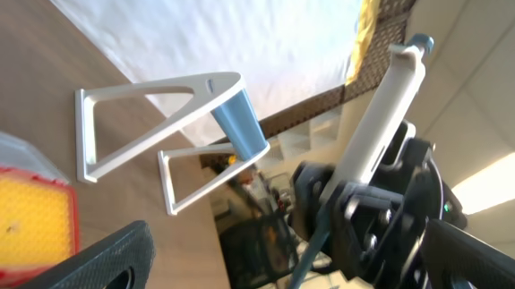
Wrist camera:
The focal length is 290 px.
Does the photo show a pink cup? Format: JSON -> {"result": false}
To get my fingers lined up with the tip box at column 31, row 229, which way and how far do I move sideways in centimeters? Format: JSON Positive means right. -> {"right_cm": -23.0}
